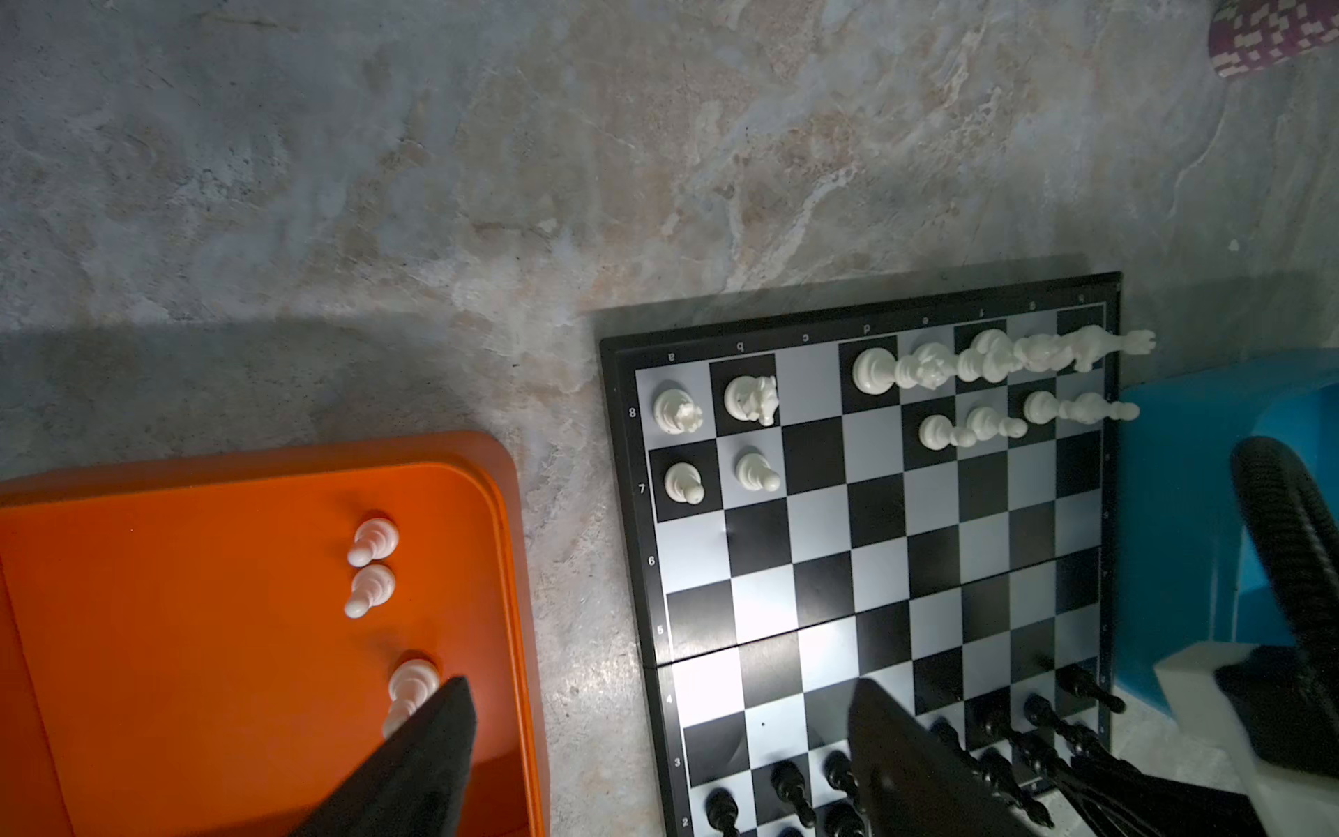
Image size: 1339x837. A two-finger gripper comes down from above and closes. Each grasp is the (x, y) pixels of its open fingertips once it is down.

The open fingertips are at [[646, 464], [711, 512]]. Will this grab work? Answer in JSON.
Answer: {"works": true}

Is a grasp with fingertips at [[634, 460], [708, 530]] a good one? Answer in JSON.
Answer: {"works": true}

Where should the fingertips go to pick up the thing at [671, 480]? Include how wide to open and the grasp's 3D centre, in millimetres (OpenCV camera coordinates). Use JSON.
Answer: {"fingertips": [[656, 460], [708, 505]], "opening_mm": 31, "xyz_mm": [10, 22, 205]}

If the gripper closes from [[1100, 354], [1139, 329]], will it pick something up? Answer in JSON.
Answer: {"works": false, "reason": "misses"}

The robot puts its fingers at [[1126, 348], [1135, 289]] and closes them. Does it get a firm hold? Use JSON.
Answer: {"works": false, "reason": "misses"}

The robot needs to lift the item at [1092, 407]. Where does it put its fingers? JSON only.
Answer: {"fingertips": [[1076, 388], [1107, 430]]}

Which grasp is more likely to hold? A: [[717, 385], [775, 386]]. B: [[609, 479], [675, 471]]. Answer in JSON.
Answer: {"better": "A", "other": "misses"}

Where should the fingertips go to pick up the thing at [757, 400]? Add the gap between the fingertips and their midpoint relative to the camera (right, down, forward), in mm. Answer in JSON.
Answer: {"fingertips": [[710, 398], [780, 398]], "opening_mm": 33, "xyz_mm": [37, -13, 205]}

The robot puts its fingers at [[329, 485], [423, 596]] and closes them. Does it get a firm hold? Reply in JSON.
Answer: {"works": false, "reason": "blocked"}

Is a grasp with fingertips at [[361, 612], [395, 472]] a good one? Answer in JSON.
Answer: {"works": false, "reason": "blocked"}

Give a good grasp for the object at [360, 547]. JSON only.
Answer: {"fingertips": [[309, 561], [446, 509]]}

